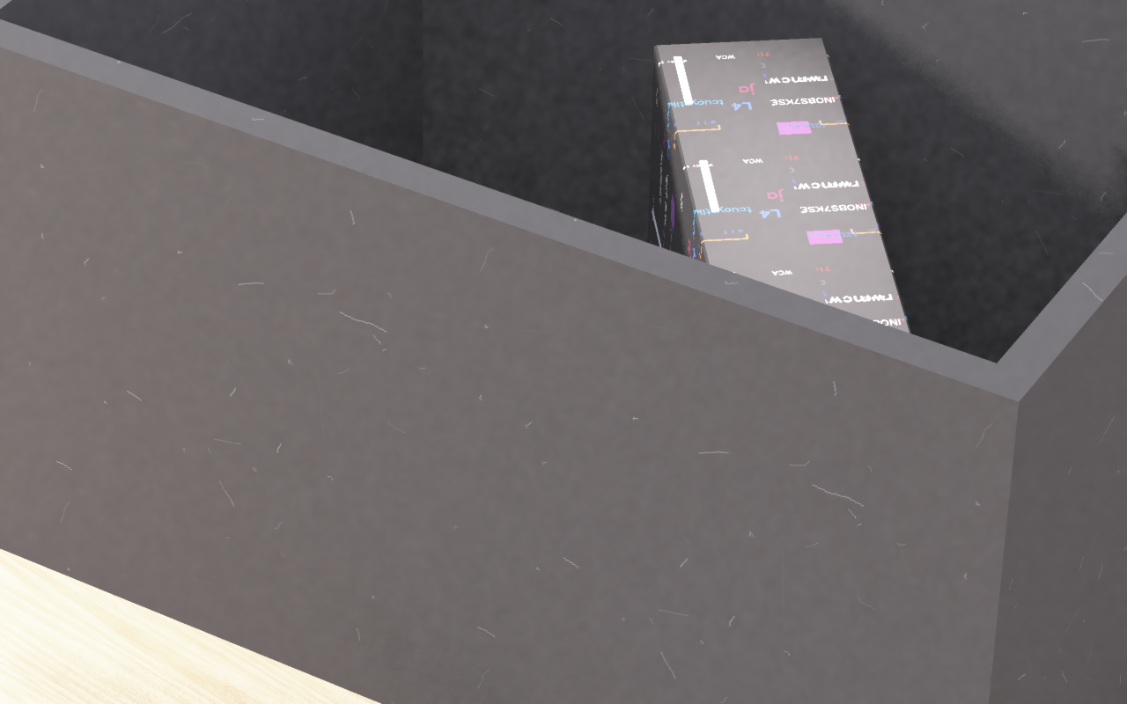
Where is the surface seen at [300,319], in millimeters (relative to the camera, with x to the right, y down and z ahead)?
(-86, -11, 1404)

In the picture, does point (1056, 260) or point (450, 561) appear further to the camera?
point (1056, 260)

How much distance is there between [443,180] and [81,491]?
0.229 metres

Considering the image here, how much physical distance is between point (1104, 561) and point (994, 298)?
246 millimetres

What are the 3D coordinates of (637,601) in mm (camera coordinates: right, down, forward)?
(24, 81, 1390)

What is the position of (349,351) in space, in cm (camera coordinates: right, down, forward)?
(-7.0, 0.0, 139.9)

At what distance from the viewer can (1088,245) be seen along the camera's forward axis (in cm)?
158.8

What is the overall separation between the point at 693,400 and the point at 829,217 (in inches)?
5.48

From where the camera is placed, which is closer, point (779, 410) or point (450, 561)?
point (779, 410)

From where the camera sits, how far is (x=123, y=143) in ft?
4.607

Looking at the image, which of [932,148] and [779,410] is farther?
[932,148]

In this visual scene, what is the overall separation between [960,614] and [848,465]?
0.193 ft

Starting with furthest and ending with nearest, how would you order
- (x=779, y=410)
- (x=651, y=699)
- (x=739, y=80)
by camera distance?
(x=739, y=80), (x=651, y=699), (x=779, y=410)

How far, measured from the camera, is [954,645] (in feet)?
4.353

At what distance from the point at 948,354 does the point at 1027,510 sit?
0.059 metres

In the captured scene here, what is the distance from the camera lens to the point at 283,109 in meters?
1.625

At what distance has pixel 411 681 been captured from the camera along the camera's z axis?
1.468 m

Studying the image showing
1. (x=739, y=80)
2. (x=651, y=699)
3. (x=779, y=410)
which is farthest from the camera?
(x=739, y=80)

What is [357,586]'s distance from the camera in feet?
4.781

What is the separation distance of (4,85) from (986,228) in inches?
15.58

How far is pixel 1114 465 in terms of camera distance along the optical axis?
137.0 centimetres

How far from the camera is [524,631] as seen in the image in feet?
4.677

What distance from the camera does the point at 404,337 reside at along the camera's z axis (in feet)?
4.537
